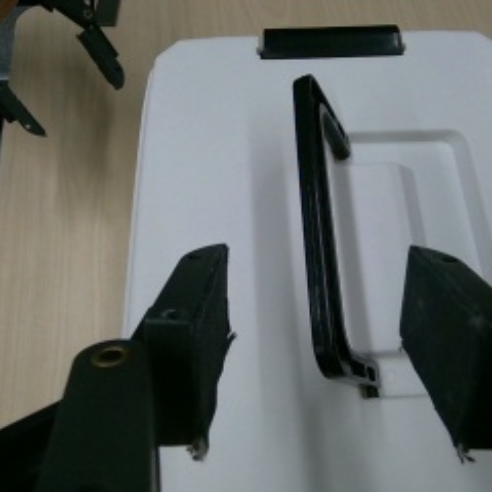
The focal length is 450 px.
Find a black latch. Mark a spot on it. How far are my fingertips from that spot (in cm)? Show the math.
Where the fingertips would meet: pixel (307, 271), depth ≈ 11.2 cm
Black latch: pixel (331, 42), depth ≈ 22.0 cm
Ahead = object depth − fingertip depth = 22.0 − 11.2 = 10.8 cm
Right of the fingertips ≈ 2.0 cm
Down from the fingertips ≈ -10.7 cm
Total distance = √(ahead² + right² + down²) = √(10.8² + 2.0² + (-10.7)²) = 15.3 cm
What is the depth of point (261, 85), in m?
0.209
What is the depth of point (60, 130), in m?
0.372
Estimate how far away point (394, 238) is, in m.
0.181
